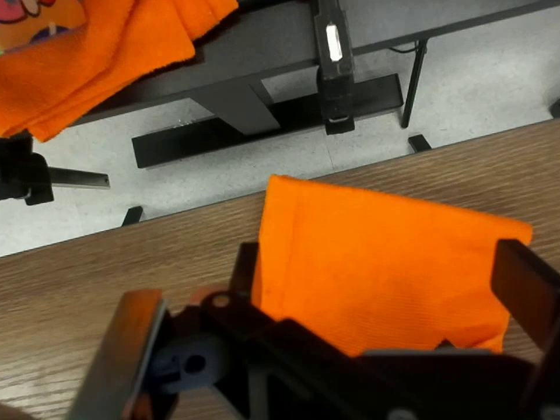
**Question:** For this image, determine the depth of the spot at (454, 300). Roughly is fine.
**Answer:** about 26 cm

**Question:** Is the spot at (445, 91) or is the spot at (285, 233) the farther one from the camera?
**Answer:** the spot at (445, 91)

**Question:** Depth estimate for the spot at (223, 153), please. Roughly is fine.
**Answer:** about 98 cm

**Question:** Is the separation between the spot at (36, 39) and the camera under 10 cm? Return a boolean.
**Answer:** false

**Question:** Please tell me the depth of the spot at (510, 165) as seen from the camera. Roughly is fine.
**Answer:** about 26 cm

